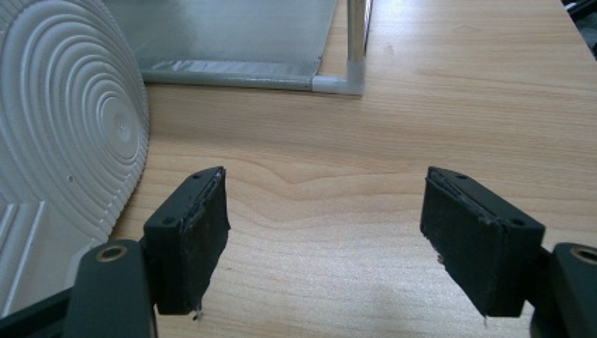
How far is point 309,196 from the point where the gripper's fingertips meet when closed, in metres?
0.06

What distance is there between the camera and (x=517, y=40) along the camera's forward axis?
232 mm

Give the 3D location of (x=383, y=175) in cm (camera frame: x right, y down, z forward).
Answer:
(4.9, 0.4, 17.4)

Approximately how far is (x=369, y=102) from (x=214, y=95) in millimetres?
114

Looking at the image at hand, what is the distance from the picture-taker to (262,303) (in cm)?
14.1

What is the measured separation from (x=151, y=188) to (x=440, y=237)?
16.3 centimetres

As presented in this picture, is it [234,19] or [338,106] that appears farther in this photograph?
[234,19]

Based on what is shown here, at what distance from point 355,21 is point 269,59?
0.304 feet

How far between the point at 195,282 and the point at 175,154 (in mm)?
145

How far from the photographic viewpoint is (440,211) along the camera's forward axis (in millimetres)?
88

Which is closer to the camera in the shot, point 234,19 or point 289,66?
point 289,66

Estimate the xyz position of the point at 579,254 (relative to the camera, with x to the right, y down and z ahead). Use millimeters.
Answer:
(57, 17, 62)

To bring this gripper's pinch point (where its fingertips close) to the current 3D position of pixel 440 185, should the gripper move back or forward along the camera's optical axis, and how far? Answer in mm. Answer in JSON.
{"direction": "back", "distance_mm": 24}

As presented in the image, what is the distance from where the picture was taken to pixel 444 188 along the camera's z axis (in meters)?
0.09

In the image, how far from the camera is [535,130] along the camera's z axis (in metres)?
0.18

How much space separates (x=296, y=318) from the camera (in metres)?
0.14

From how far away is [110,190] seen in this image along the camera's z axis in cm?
15.8

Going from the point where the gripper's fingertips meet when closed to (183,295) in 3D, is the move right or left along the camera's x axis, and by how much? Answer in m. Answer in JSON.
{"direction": "left", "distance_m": 0.034}

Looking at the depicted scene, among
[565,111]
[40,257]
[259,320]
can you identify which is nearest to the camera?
[40,257]

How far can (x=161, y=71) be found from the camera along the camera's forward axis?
246mm

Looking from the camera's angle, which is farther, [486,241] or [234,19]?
[234,19]

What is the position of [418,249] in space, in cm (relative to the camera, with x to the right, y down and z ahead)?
(5.8, 3.9, 14.7)

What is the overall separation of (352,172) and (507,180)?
0.271 feet

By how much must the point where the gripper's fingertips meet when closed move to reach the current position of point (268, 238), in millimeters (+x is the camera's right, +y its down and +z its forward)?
(-24, 30, 47)

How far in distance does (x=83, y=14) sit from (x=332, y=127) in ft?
0.49

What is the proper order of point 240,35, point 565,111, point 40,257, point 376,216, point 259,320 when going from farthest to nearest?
1. point 240,35
2. point 565,111
3. point 376,216
4. point 259,320
5. point 40,257

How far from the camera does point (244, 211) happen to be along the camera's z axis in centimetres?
17.0
